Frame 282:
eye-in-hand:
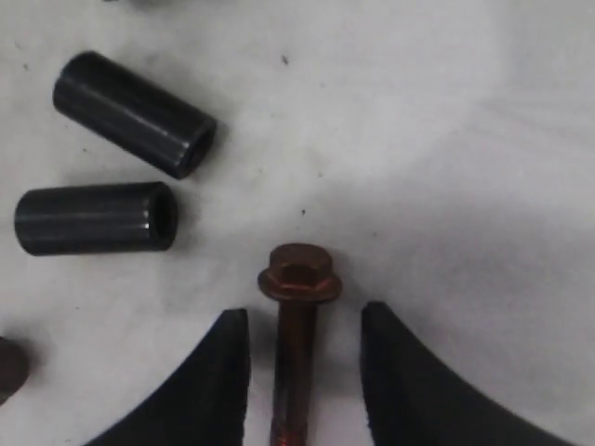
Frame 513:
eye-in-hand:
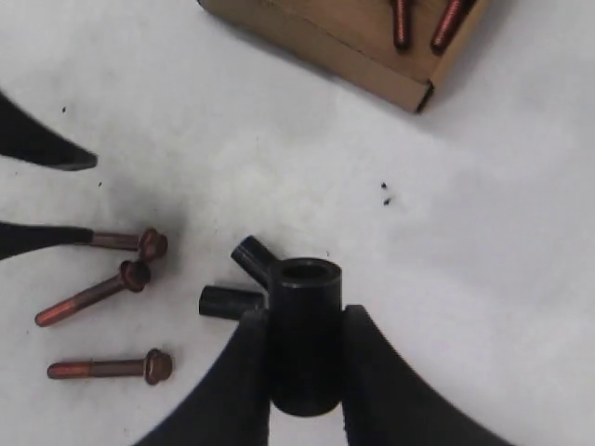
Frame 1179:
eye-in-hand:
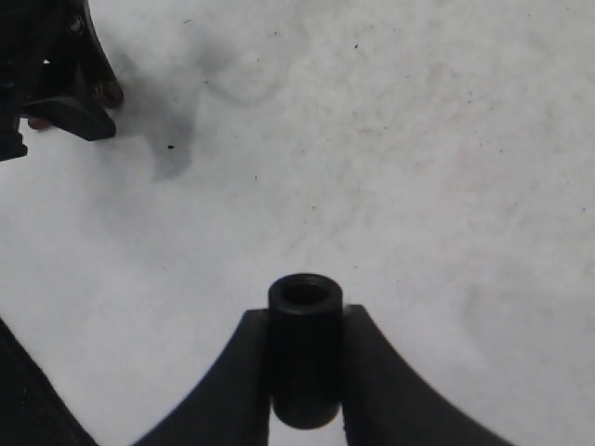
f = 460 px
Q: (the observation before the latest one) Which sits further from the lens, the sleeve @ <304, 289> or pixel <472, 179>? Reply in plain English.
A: Seen from the camera, of pixel <472, 179> and the sleeve @ <304, 289> the further one is pixel <472, 179>.
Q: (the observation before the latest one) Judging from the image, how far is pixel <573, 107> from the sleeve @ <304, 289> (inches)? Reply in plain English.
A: The direct distance between pixel <573, 107> and the sleeve @ <304, 289> works out to 9.6 inches.
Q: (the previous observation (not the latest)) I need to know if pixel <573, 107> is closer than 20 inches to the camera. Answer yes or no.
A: yes
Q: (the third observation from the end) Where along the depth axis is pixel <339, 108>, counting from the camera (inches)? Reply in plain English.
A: The camera sees pixel <339, 108> at a depth of 4.7 inches.
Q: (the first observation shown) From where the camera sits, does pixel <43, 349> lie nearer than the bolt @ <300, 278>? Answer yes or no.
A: no
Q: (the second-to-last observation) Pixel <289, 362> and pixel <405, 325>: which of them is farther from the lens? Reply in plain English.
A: Comparing how far pixel <289, 362> and pixel <405, 325> are from the camera, the farther is pixel <405, 325>.
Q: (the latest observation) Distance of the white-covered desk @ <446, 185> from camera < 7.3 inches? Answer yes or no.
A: no
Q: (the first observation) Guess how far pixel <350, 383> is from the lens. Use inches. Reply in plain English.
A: The estimated depth of pixel <350, 383> from the camera is 5.0 inches.
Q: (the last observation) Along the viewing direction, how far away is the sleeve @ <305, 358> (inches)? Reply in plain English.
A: The z-distance from the camera to the sleeve @ <305, 358> is 4.0 inches.
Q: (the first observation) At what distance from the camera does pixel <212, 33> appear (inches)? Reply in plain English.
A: The distance from the camera to pixel <212, 33> is 4.7 inches.
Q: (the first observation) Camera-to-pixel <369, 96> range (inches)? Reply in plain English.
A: The distance between the lens and pixel <369, 96> is 4.7 inches.
